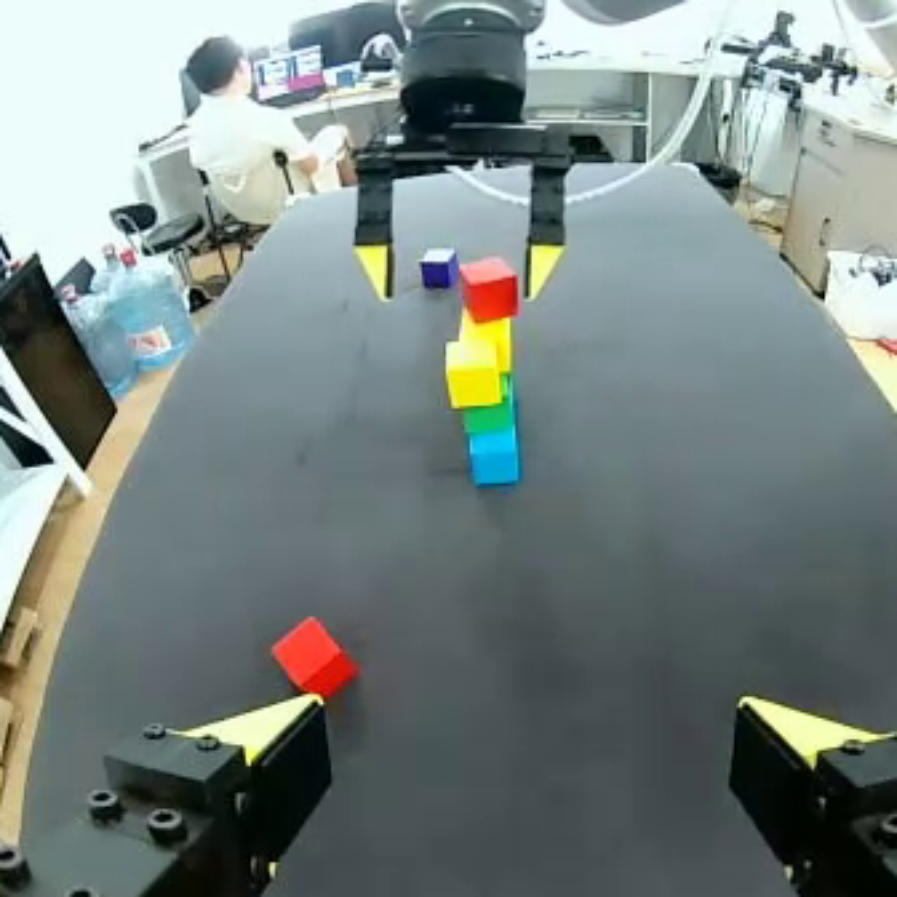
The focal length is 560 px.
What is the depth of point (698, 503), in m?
0.364
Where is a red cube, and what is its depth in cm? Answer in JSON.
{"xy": [308, 650], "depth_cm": 27.8}
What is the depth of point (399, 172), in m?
0.306
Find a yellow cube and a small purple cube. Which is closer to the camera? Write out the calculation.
Yellow cube: at (468, 361), depth ≈ 32.5 cm
Small purple cube: at (439, 268), depth ≈ 53.9 cm
Depths: 32.5 < 53.9
Answer: yellow cube
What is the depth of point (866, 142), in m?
1.440
